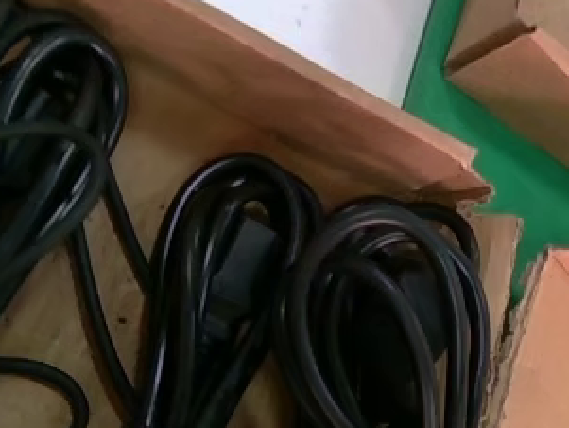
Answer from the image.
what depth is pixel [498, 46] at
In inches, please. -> About 11.3 in
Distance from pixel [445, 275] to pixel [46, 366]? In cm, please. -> About 11.7 cm
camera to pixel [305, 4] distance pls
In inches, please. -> About 12.3 in
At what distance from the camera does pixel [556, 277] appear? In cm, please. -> About 27.9 cm
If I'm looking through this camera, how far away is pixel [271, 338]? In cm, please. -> About 22.8 cm
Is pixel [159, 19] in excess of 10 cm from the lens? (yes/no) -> Yes
